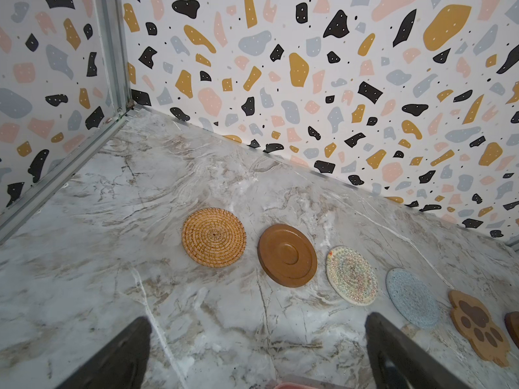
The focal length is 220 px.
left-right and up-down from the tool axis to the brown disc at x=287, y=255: 0.059 meters right, then 0.159 meters down
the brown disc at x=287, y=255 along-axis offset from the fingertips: 0.244 meters
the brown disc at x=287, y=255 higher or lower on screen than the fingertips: higher
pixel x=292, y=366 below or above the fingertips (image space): below
